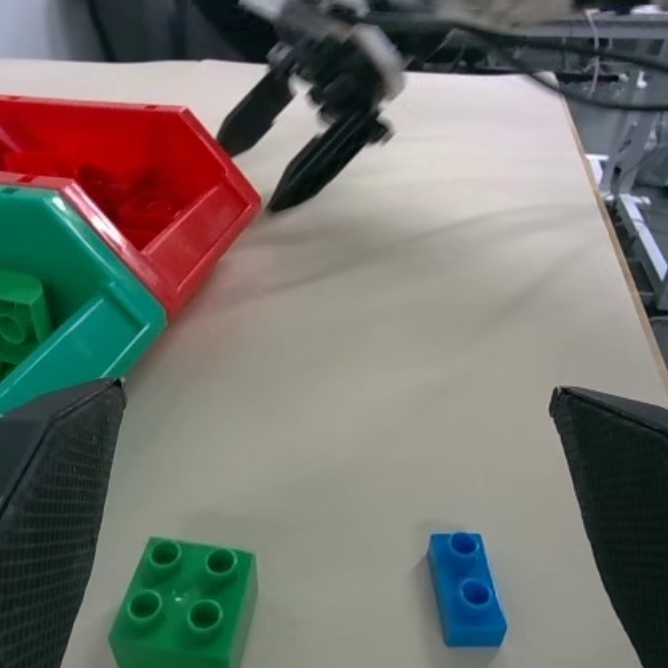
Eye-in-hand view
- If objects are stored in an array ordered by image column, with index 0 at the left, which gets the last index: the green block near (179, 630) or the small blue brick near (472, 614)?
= the small blue brick
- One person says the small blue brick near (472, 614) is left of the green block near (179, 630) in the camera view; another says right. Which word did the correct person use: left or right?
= right
